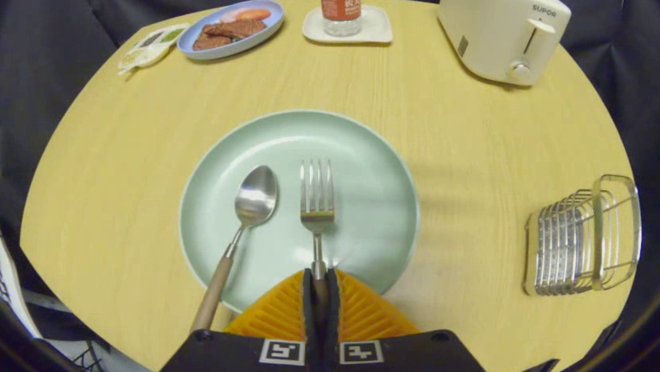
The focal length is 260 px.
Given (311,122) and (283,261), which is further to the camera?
(311,122)

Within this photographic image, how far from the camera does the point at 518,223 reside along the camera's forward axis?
0.195 metres

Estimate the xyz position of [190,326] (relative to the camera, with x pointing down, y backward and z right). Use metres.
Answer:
(0.152, -0.172, -0.124)

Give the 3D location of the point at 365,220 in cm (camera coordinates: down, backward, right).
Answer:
(3.2, -20.4, 2.8)

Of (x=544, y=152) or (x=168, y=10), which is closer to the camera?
(x=544, y=152)

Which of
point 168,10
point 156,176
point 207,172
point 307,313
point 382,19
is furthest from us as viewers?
point 168,10

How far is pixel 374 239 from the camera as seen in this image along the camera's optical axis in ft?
0.645

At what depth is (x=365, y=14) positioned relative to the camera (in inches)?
13.82

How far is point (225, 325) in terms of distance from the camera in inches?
6.86

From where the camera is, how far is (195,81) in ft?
1.006

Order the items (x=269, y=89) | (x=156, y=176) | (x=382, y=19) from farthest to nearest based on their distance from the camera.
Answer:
(x=382, y=19), (x=269, y=89), (x=156, y=176)

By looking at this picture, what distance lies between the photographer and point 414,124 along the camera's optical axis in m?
0.252

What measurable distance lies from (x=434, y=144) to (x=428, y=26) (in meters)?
0.291

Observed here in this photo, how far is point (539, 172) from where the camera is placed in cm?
21.6

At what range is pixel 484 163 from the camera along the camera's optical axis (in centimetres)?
22.7

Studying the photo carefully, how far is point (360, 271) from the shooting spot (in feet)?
0.612

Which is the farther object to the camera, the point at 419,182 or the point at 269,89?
the point at 269,89

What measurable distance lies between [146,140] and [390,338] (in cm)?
34.4

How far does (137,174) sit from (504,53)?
475 mm

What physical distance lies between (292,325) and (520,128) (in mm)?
324

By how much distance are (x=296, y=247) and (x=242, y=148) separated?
0.116 metres

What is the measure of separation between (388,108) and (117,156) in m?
0.358

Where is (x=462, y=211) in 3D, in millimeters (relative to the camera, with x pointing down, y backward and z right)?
(29, -206, 117)
